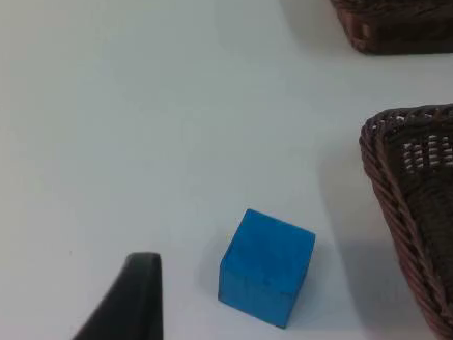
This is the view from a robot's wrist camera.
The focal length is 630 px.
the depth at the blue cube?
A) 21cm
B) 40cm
B)
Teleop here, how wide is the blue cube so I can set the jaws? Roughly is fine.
5cm
